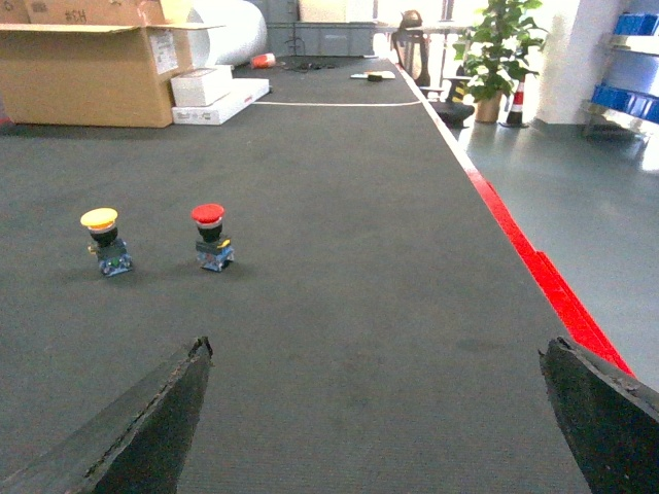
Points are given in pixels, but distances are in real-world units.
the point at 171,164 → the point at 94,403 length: 65 centimeters.
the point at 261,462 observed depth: 31 centimeters.
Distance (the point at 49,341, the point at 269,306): 22 centimeters.
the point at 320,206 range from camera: 71 centimeters.
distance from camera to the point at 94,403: 35 centimeters.
